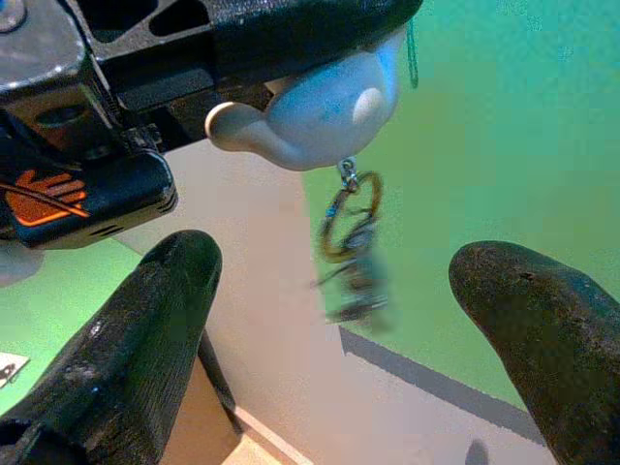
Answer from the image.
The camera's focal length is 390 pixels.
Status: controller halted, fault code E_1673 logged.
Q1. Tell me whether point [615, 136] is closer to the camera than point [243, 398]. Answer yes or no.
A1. Yes

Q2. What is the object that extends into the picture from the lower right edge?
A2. It is a dark, rounded finger of the gripper.

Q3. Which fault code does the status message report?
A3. The status message reports fault code E_1673.

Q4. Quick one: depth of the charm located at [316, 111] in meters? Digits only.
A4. 0.087

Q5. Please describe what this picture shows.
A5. The picture shows two dark gripper fingers on either side of a blurred, dangling ring with small pieces attached, which hangs below a smooth pale blue and white object and black machinery, against green and whitish surfaces.

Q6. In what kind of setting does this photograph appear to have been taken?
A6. It appears to be an indoor setting with plain green and whitish surfaces.

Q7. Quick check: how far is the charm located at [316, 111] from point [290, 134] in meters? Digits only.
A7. 0.008

